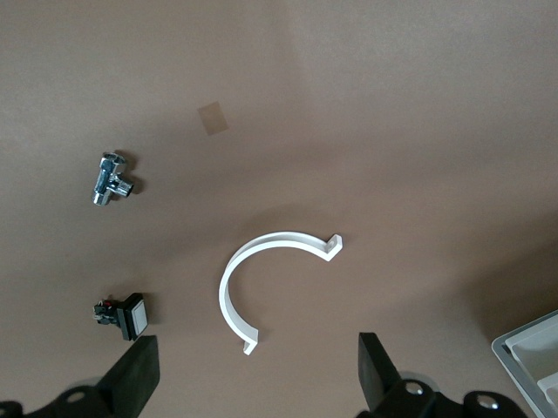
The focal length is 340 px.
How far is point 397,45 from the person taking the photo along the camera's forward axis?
324 millimetres

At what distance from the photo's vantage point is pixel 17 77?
0.34 m

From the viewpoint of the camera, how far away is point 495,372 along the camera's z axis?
0.47 metres

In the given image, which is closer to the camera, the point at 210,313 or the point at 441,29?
the point at 441,29

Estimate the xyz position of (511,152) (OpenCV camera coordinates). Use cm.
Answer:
(24.8, -6.5, 36.1)

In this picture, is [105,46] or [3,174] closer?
[105,46]

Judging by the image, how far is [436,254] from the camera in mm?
407

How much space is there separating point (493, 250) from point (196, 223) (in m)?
0.36

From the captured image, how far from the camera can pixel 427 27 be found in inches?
12.52

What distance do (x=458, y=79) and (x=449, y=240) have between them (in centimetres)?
18.0

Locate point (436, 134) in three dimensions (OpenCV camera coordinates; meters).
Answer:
(0.163, -0.083, 0.355)

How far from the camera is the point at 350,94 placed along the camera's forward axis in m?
0.34

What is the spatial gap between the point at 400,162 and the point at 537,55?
160 millimetres

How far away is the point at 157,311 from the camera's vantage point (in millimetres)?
441

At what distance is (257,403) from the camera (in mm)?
501

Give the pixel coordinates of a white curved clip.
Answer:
(226, 292)

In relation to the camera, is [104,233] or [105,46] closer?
[105,46]

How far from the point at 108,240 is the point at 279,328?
0.24 meters
